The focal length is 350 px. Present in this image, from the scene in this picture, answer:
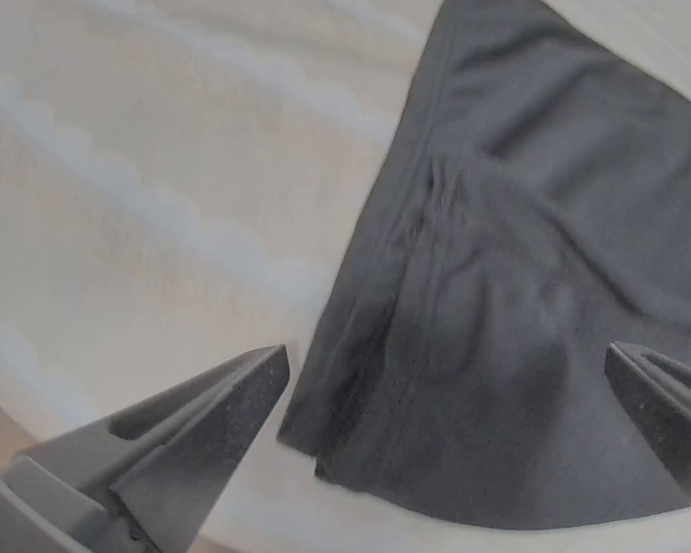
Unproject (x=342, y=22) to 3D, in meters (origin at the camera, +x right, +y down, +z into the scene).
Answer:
(-0.009, -0.134, 0.158)

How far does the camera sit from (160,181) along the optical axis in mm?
129

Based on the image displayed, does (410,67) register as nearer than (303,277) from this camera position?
No

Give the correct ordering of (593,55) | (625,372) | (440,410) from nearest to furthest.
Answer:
(625,372) → (440,410) → (593,55)

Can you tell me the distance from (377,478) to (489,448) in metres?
0.040

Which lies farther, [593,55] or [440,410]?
[593,55]

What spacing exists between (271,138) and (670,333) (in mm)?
216

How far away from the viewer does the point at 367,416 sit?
0.116 metres

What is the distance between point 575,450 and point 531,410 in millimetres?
29

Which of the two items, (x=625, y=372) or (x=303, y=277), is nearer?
(x=625, y=372)

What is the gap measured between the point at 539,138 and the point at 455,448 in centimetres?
14.8

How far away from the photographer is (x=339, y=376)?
0.388 ft

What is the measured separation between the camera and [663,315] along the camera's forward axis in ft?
0.439

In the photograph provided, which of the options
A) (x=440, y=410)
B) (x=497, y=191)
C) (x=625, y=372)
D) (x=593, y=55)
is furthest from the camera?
(x=593, y=55)

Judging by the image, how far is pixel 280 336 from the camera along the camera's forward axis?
12.3 centimetres

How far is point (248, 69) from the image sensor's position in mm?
144

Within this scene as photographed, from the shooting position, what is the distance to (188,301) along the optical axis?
122mm

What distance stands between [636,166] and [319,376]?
0.208 meters

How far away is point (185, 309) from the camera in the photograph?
4.79 inches

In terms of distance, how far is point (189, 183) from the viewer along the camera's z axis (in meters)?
0.131

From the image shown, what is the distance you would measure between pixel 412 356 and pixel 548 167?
0.113 metres

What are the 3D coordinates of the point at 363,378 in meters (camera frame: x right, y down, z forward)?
(0.005, 0.034, 0.118)

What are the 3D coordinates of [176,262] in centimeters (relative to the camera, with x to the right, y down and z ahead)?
(-6.0, -0.3, 12.4)
